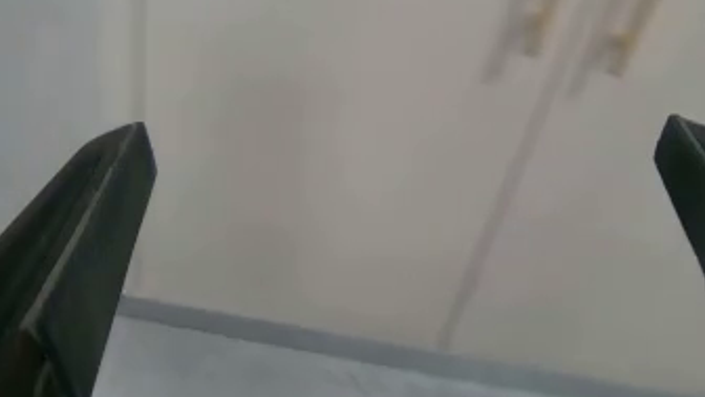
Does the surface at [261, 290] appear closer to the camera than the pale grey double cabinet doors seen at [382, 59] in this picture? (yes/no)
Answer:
no
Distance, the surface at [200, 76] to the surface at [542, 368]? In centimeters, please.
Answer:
59.4cm
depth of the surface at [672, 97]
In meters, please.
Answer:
0.658m
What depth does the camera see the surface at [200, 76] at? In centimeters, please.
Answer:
67.0cm
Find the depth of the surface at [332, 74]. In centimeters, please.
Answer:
66.1cm
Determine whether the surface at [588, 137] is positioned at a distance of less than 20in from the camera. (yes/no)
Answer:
no
